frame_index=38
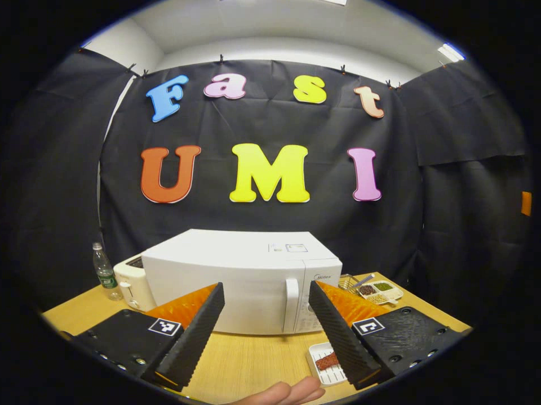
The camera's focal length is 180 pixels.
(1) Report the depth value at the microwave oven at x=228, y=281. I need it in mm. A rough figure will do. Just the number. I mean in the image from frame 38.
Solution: 273
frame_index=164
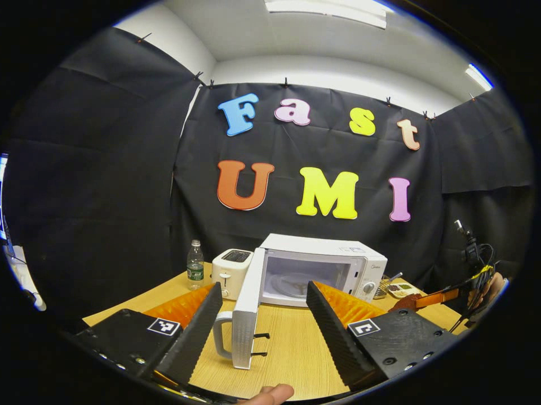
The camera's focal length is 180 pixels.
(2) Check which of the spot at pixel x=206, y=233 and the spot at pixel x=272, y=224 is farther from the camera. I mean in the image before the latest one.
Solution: spot at pixel x=272, y=224
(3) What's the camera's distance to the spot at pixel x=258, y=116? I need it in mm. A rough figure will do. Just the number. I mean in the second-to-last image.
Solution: 743
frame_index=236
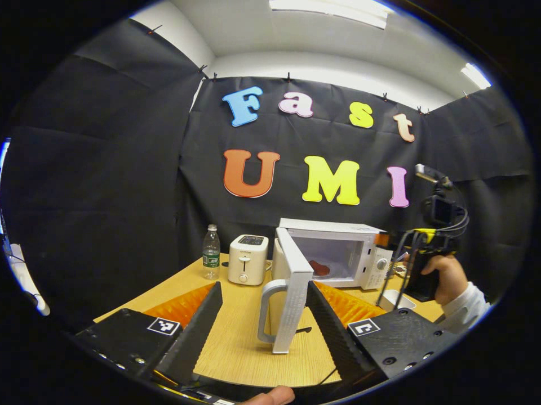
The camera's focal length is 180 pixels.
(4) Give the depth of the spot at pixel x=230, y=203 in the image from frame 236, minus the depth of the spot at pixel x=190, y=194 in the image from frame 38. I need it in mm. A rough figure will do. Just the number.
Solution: 208
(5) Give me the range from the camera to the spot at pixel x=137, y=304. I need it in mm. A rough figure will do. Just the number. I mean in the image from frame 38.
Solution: 292
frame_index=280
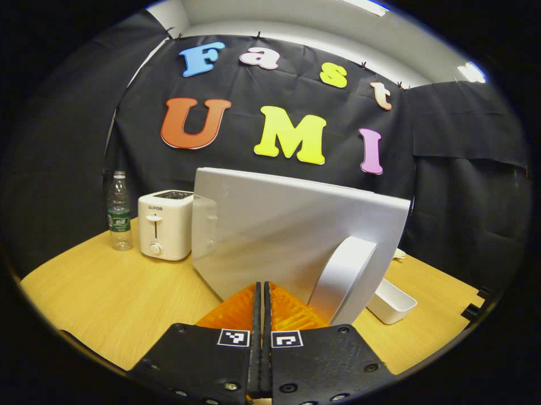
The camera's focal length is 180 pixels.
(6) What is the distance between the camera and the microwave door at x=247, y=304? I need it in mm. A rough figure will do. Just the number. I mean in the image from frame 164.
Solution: 189
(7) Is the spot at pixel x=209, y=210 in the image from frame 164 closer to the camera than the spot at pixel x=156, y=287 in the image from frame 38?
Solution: No
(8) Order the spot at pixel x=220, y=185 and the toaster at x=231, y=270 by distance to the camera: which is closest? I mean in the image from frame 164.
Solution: toaster at x=231, y=270
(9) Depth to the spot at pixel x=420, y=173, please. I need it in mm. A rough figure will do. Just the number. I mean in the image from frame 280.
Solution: 806
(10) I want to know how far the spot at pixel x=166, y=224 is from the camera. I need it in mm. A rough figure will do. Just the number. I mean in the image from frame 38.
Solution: 665
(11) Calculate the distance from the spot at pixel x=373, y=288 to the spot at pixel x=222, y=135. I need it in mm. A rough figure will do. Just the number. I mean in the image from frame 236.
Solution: 1096
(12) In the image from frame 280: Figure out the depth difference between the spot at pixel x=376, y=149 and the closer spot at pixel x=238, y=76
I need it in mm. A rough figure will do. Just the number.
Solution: 147
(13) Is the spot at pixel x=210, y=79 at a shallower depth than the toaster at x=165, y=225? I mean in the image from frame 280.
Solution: No
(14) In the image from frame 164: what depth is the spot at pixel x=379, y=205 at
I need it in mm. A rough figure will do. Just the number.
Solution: 844
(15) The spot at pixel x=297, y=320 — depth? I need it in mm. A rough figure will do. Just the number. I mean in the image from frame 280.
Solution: 84
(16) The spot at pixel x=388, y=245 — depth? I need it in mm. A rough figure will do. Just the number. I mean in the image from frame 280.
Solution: 100
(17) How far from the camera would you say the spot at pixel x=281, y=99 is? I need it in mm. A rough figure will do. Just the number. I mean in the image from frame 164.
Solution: 950
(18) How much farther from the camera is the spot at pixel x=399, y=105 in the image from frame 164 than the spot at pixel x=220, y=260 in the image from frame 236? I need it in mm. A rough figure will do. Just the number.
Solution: 207
